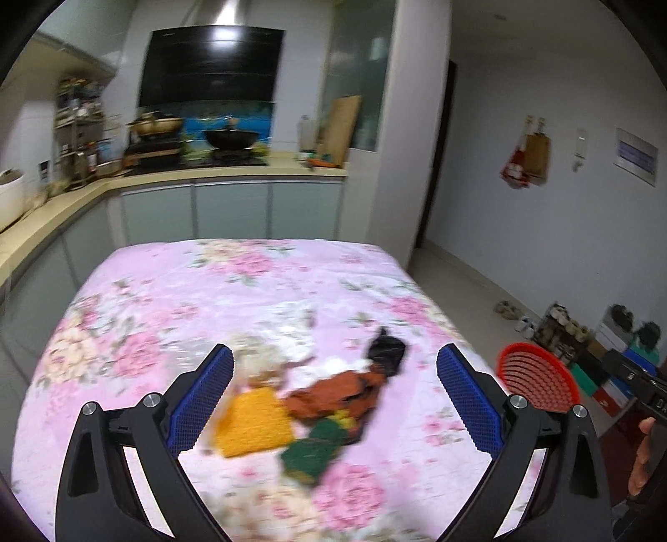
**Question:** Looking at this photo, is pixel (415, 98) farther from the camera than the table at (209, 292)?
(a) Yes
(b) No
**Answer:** (a) Yes

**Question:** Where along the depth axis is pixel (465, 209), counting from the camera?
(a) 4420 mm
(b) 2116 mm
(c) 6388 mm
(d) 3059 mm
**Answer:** (b) 2116 mm

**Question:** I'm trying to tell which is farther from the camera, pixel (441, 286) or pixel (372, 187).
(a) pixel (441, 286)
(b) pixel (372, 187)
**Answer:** (a) pixel (441, 286)

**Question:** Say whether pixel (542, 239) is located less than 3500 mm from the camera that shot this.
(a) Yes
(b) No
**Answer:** (a) Yes

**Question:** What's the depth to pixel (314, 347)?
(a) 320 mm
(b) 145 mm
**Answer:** (a) 320 mm

